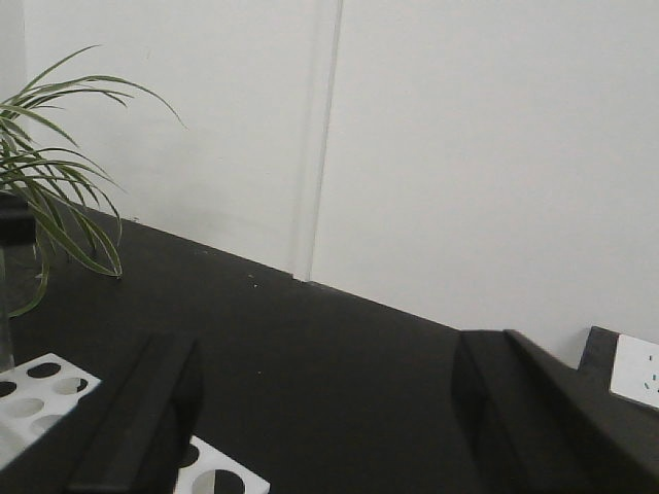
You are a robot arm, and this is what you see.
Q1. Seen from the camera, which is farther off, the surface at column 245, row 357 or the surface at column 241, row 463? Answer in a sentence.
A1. The surface at column 245, row 357, it's more distant.

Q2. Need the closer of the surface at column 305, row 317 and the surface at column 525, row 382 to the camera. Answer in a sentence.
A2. It's the surface at column 525, row 382.

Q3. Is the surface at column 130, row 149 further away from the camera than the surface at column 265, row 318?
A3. Yes.

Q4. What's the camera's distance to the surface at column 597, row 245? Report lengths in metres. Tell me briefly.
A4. 0.636 m, roughly.

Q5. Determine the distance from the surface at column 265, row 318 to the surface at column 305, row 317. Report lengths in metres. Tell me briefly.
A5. Just about 0.057 m.

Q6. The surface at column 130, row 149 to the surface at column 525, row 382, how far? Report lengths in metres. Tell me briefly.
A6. 1.004 m or so.

